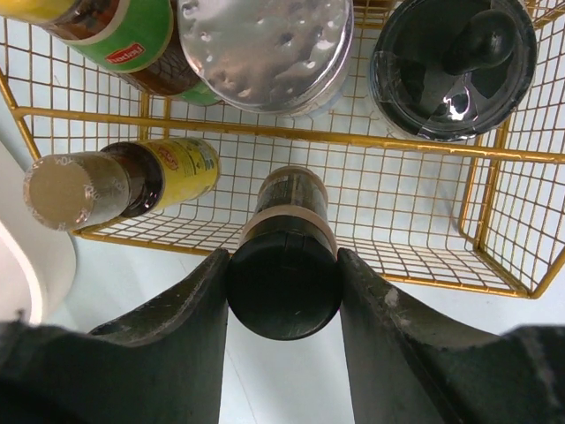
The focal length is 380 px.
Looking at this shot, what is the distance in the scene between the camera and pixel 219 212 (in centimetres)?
33.0

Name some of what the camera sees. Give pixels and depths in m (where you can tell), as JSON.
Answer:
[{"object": "metal-lidded jar", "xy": [267, 45], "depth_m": 0.120}, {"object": "yellow-label bottle", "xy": [130, 181], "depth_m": 0.158}, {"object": "gold wire rack", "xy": [431, 213]}, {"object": "black-capped bottle", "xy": [283, 266], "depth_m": 0.126}]

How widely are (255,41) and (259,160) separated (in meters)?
0.196

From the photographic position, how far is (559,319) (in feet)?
1.006

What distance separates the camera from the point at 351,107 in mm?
290

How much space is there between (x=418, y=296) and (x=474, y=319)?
51 millimetres

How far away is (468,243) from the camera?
0.305 metres

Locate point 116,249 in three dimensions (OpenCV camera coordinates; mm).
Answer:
(-153, 35, 351)

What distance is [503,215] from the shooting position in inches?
11.58

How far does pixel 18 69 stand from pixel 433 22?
34.6cm

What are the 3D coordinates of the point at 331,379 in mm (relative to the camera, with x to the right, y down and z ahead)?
(45, 154, 347)

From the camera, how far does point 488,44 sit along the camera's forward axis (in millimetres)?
112

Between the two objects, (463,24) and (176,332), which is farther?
(463,24)

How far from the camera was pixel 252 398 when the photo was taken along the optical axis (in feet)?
1.192

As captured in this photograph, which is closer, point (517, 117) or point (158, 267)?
point (517, 117)

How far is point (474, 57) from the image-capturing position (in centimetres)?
11.9

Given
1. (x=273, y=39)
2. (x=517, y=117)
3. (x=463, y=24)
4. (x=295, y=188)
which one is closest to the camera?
(x=273, y=39)

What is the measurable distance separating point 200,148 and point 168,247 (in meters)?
0.069
